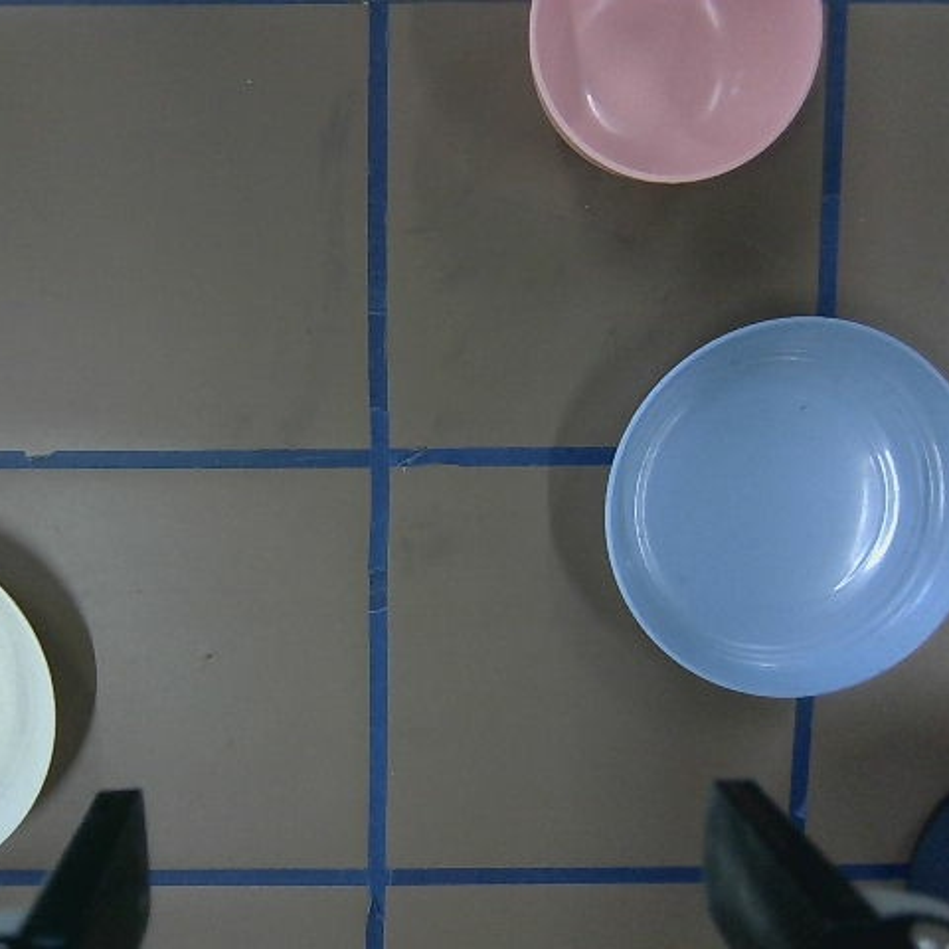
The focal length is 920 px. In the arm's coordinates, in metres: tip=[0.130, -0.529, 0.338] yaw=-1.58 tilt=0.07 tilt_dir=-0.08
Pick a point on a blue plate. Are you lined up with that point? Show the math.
Blue plate: pixel (793, 507)
Where the gripper would land: (374, 551)
Gap right in the image ~ 0.228 m
Gap up in the image ~ 0.019 m
Image right, in the arm's axes = (cos(yaw), sin(yaw)) = (cos(-1.58), sin(-1.58)) = (-0.009, -1.000)
Image up, in the arm's axes = (-sin(yaw), cos(yaw)) = (1.000, -0.009)
Move = gap right * image right + gap up * image up = 0.228 * (-0.009, -1.000) + 0.019 * (1.000, -0.009) = (0.017, -0.228) m
Goal = tip + move = (0.130, -0.529) + (0.017, -0.228) = (0.147, -0.757) m
Length of the move = sqrt(0.017**2 + (-0.228)**2) = 0.229 m
Lined up (within 0.02 m)? 0.229 >= 0.02, so no
